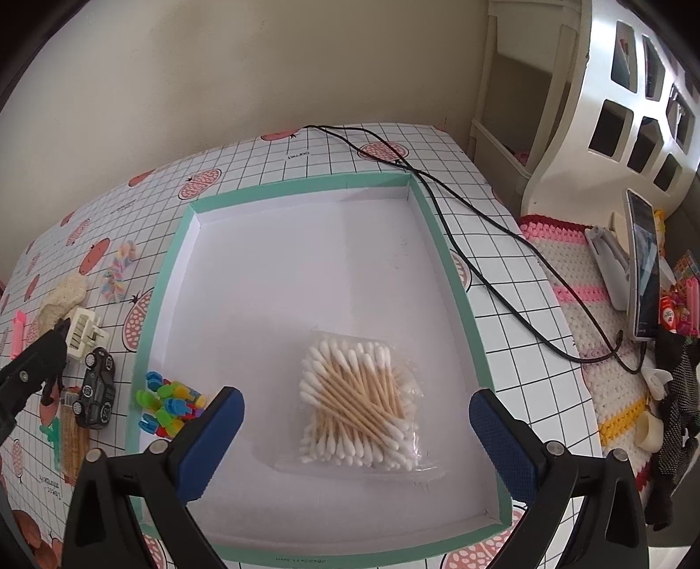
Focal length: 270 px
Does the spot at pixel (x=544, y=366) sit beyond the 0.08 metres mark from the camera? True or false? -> True
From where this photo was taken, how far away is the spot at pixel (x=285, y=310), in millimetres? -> 194 millimetres
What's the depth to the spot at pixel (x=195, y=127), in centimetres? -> 39.7 centimetres
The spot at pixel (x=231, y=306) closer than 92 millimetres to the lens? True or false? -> False
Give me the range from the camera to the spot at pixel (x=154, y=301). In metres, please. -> 0.174 metres
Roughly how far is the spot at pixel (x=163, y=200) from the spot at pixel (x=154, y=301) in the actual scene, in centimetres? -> 22.7 centimetres
